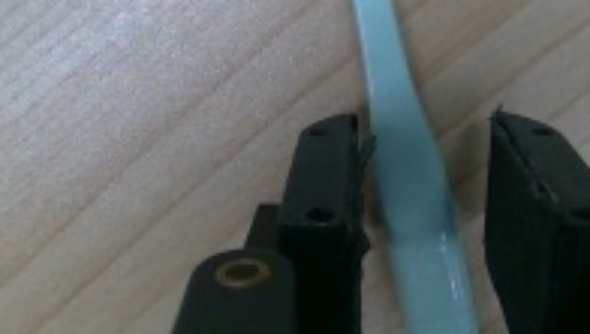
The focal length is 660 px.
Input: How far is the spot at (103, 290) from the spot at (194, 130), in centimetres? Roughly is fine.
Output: Around 4 cm
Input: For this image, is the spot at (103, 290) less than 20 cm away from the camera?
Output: Yes
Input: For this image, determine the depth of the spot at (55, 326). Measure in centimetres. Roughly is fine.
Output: Around 13 cm
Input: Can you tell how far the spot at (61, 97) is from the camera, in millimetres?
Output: Around 115 mm
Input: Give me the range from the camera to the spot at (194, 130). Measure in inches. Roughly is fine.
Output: Around 4 in
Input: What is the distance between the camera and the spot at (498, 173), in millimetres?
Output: Around 86 mm
